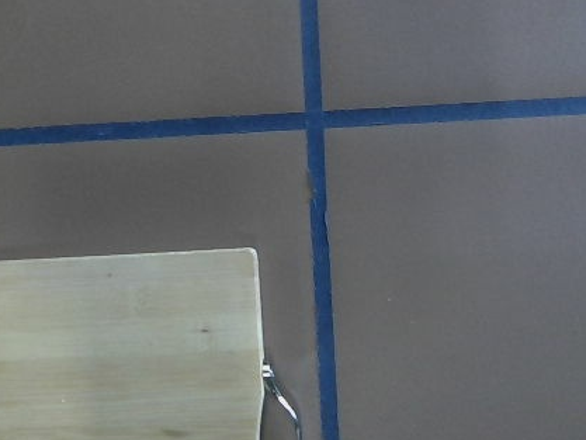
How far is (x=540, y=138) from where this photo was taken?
1.206ft

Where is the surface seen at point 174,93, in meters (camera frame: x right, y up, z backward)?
(-0.069, 0.074, -0.380)

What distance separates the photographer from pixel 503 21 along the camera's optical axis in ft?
1.208

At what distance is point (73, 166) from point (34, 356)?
0.359ft

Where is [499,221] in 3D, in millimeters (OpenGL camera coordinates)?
(119, -1, -369)

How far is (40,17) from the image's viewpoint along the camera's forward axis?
0.385 metres

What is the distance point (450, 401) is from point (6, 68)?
1.058ft

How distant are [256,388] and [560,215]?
0.199 metres

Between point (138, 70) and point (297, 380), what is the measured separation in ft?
0.662

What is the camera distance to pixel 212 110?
0.379 meters

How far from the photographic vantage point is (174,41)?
38.0 centimetres

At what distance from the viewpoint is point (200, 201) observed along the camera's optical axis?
379mm

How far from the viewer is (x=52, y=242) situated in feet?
1.261

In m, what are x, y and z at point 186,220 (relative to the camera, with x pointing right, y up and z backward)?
(-0.062, 0.000, -0.380)

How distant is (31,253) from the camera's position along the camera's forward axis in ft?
1.264

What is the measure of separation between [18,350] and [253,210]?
0.153m

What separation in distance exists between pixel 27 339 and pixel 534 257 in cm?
29.1

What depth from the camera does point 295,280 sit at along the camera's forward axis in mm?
376
